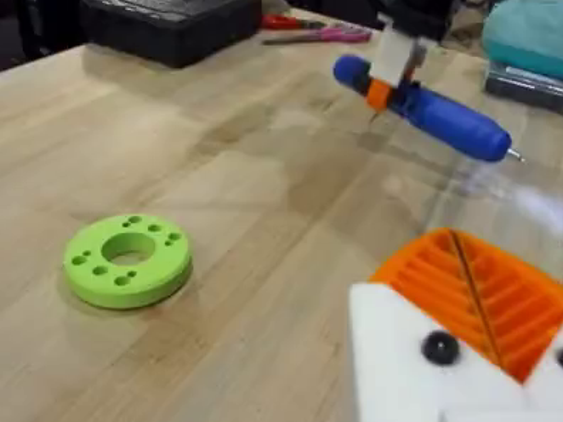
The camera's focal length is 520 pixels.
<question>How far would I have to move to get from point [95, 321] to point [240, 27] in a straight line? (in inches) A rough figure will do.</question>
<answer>About 23 in</answer>
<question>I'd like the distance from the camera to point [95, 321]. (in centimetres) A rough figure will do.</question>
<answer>About 36 cm</answer>
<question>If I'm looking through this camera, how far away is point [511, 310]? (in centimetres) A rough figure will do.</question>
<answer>About 13 cm</answer>
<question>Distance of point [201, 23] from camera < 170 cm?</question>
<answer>Yes</answer>
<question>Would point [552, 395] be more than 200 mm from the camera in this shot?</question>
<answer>No</answer>
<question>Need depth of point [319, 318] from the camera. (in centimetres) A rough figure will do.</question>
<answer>About 38 cm</answer>
